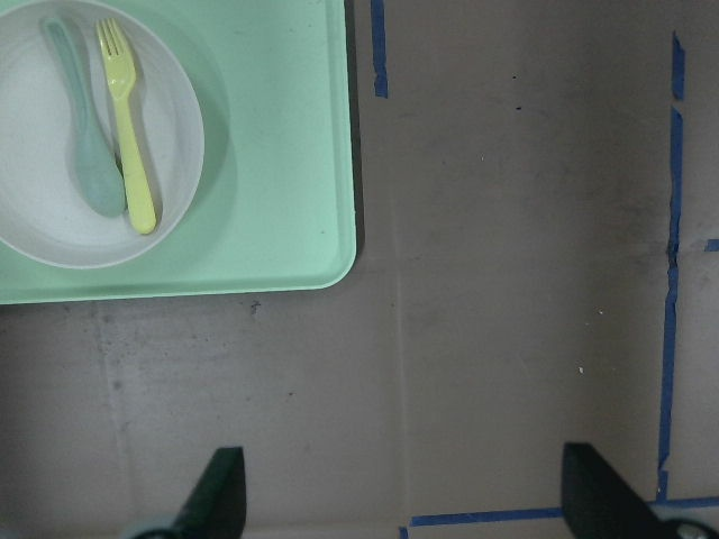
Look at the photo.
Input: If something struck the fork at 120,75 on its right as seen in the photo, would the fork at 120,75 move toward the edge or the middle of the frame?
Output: the edge
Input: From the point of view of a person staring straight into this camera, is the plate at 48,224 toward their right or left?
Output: right
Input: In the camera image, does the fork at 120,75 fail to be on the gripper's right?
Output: yes
